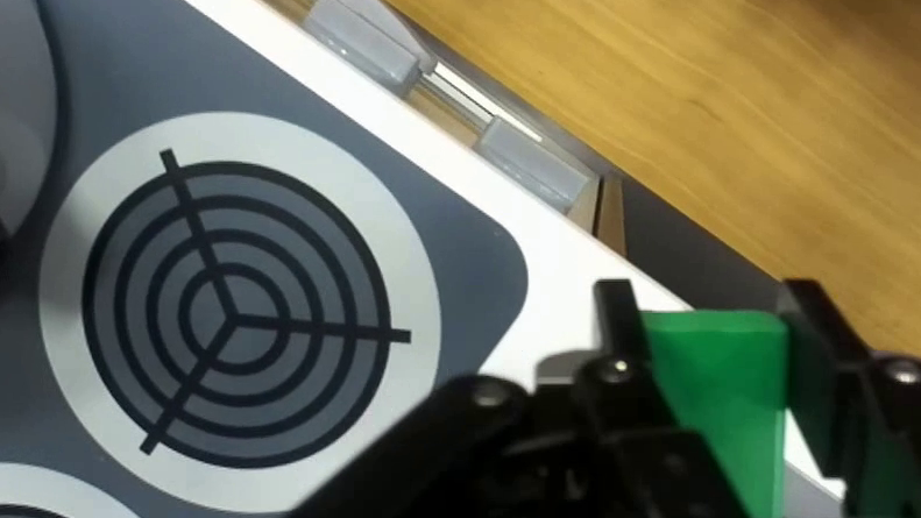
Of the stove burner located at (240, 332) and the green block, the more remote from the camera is the stove burner.
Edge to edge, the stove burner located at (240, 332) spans 0.091 m.
